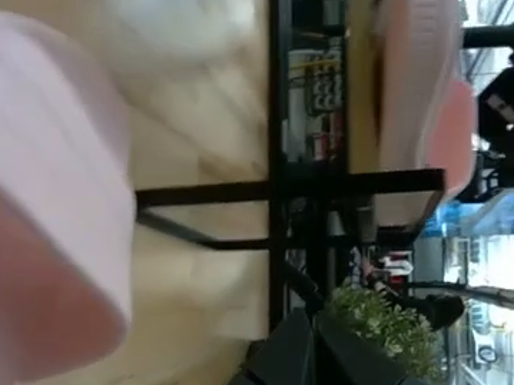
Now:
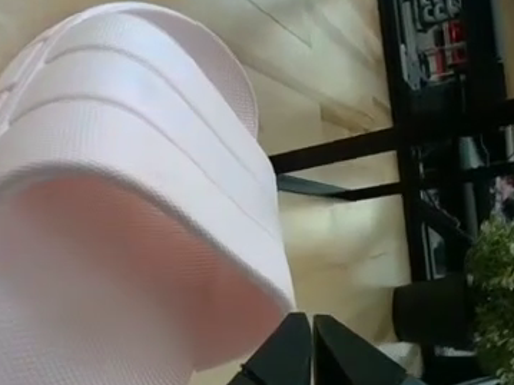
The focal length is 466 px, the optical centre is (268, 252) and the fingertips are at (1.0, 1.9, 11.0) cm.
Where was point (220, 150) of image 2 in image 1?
[81, 166]
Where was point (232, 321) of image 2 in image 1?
[70, 337]
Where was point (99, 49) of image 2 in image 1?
out of view
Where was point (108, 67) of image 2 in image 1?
out of view
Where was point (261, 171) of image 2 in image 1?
[121, 195]
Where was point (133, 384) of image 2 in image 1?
out of view
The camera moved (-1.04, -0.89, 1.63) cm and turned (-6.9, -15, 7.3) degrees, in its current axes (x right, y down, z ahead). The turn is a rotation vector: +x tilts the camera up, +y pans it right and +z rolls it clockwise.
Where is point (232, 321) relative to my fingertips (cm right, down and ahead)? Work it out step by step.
In image 1: (70, 337)
Lens distortion: small
Corrected for the turn = (70, 337) rotated by (6.9, 15, -7.3) degrees = (212, 291)
Parallax in y = 291 - 321 = -30 px
Pixels from centre = 291 - 252 = 39 px
Depth = (focal length · move down - pixels from centre · move ahead) / parallax = (466 · (-0.89) - 39 · 1.63) / (-30) = (-414.74 - 63.57) / (-30) = -478.31 / (-30) = 15.9 cm
Right of the camera = (x - centre x) · depth / focal length = (232 - 268) · 15.9 / 466 = -1.2 cm
Down from the camera = (y - centre y) · depth / focal length = (321 - 252) · 15.9 / 466 = 2.4 cm
Offset = (right, down, depth) - fingertips = (-1.2, 2.4, 15.9) - (1.0, 1.9, 11.0) = (-2.2, 0.5, 4.9) cm
If I closed now, would that point be between the fingertips? no
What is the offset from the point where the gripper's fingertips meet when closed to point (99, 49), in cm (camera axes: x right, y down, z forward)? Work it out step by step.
In image 1: out of view, so can't triangulate
Estimated depth ≈ 12.0 cm
Right of the camera = (x - centre x) · depth / focal length = (99 - 268) · 12.0 / 466 = -4.4 cm
Down from the camera = (y - centre y) · depth / focal length = (49 - 252) · 12.0 / 466 = -5.2 cm
Offset = (right, down, depth) - fingertips = (-4.4, -5.2, 12.0) - (1.0, 1.9, 11.0) = (-5.4, -7.1, 1.0) cm
If I closed now, would that point be between the fingertips? no
